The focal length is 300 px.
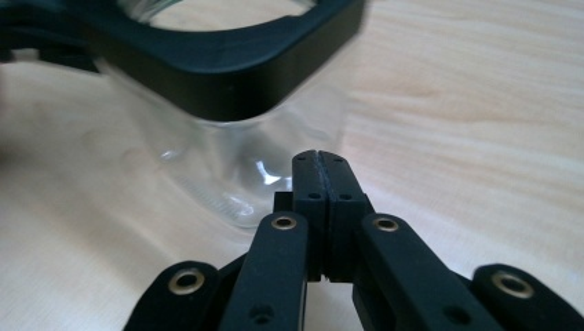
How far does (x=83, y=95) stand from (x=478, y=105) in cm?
23.6

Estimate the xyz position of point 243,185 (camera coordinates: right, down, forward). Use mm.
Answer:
(-23, 10, 145)

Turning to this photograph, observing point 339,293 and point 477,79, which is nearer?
point 339,293

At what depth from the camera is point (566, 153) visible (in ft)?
0.499

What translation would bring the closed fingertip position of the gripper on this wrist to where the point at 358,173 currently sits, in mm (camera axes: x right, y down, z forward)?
(24, -3, 33)

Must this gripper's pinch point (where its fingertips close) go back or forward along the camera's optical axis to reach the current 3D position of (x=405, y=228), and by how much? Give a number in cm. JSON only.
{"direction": "back", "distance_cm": 4.1}

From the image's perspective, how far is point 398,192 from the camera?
13.9cm

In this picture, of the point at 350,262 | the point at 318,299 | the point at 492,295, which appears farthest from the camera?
the point at 318,299

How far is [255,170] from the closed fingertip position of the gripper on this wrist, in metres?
0.049

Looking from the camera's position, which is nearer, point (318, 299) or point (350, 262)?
point (350, 262)

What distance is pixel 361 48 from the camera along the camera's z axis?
20.6cm

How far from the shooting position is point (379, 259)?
6.2 cm

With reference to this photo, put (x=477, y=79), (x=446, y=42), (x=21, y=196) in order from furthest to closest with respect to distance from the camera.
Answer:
(x=446, y=42) > (x=477, y=79) > (x=21, y=196)

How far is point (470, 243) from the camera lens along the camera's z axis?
0.124m

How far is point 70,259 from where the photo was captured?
122 millimetres

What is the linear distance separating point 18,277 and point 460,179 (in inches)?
7.65

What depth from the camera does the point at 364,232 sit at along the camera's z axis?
0.230ft

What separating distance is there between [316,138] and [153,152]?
0.280ft

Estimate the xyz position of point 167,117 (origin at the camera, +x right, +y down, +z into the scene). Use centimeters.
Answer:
(-7.0, -2.7, 16.9)

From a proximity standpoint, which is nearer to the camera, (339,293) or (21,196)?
(339,293)

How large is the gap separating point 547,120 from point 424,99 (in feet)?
0.218

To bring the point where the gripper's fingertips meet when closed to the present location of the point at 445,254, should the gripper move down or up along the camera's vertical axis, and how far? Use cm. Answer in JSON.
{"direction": "down", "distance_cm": 3.0}

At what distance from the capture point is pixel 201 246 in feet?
0.408

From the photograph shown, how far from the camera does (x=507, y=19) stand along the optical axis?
0.229 meters

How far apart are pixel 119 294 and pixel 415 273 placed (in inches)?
4.33

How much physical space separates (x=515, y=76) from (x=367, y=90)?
0.322ft

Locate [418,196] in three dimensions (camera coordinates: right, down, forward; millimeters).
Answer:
(58, 14, 138)
